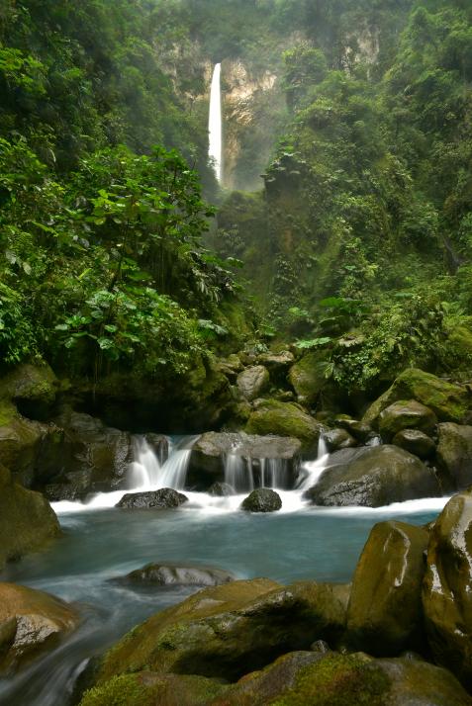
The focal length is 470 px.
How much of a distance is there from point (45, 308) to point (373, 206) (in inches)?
717

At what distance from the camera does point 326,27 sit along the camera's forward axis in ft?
113

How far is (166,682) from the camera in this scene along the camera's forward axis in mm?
2643

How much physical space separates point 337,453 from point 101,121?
15571mm

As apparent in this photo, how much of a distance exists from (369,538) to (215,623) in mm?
1321

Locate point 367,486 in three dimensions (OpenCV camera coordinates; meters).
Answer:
(2.37, 2.42, 8.55)

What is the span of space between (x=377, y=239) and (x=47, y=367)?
17353 millimetres

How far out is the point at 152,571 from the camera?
524cm

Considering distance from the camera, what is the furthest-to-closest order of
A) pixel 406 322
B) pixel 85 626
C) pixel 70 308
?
1. pixel 406 322
2. pixel 70 308
3. pixel 85 626

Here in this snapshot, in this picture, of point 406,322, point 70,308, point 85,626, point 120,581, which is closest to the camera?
point 85,626

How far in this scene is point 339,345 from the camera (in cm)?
1385

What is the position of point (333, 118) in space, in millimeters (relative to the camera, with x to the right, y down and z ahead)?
(5281, -12668, 25562)

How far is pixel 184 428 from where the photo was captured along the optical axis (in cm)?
1163

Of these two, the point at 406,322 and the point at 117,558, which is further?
the point at 406,322

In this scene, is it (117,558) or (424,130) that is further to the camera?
(424,130)

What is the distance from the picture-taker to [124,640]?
11.7 ft

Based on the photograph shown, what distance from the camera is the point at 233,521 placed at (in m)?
7.96

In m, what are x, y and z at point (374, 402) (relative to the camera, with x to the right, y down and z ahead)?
(3.43, 1.24, 11.73)

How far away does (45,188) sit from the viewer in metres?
11.1

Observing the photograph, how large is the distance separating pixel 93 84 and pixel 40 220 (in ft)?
39.1

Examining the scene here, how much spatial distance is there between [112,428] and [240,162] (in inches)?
1310

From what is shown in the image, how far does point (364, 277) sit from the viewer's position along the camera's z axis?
66.6 feet
